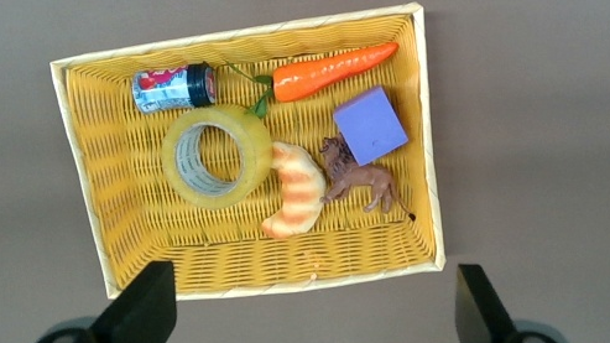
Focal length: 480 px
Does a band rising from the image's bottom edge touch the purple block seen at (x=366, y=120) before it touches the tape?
no

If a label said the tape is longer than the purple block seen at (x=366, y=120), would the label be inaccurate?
no

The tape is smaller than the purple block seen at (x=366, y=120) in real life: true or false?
false

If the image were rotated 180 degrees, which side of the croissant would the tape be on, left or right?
right

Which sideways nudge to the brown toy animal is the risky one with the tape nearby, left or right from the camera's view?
left

